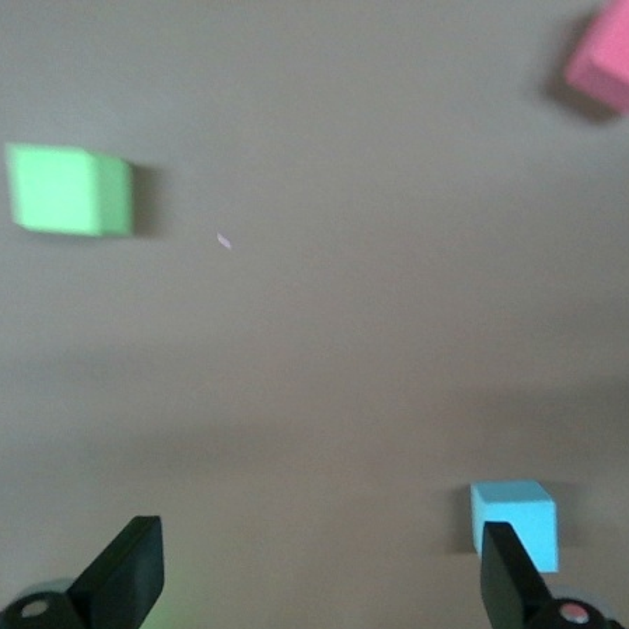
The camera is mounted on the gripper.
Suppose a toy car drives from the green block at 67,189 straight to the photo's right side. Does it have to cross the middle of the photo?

yes

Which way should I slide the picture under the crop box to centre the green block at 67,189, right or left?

right

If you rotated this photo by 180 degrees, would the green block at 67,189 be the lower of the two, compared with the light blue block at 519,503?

yes

